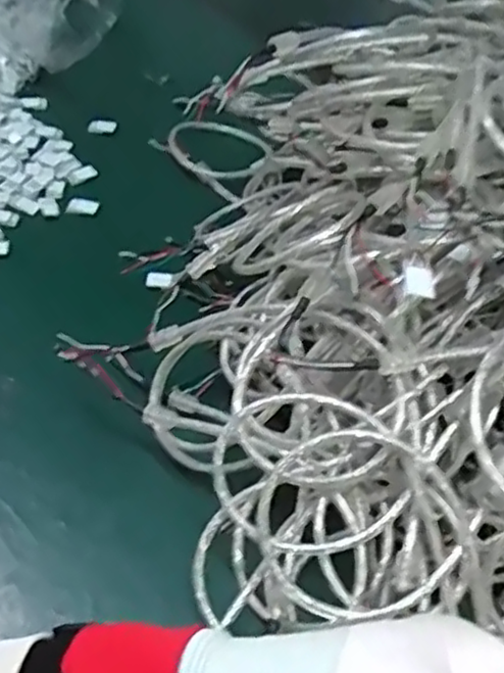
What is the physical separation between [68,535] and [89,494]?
0.02 meters

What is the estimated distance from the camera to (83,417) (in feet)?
1.20

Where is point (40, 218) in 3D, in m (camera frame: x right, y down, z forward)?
(-0.152, -0.085, 0.506)

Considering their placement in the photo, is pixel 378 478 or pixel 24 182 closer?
pixel 378 478

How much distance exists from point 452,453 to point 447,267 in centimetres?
8.8

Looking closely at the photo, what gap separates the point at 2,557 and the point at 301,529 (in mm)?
144

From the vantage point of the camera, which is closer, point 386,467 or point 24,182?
point 386,467

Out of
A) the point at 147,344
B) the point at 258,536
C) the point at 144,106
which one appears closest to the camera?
the point at 258,536

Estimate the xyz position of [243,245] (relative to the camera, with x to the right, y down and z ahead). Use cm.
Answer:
(-0.6, -5.8, 45.2)

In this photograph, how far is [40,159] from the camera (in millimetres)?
543

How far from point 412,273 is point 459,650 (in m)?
0.15

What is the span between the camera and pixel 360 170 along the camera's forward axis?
37.8 centimetres

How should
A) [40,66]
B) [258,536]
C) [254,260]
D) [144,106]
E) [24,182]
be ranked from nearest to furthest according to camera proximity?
[258,536] → [254,260] → [24,182] → [144,106] → [40,66]

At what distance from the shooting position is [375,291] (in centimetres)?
35.0

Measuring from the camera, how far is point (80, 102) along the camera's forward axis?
23.87 inches

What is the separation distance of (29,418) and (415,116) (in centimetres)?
26.4

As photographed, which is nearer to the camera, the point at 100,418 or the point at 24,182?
the point at 100,418

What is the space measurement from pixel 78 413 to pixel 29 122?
31.8 cm

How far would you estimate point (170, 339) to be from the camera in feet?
1.23

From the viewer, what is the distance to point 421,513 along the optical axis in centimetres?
30.7

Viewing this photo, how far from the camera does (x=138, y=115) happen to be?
22.29 inches

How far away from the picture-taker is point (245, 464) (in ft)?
1.17

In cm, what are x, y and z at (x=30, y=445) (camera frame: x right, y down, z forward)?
(-11.5, 5.7, 36.4)
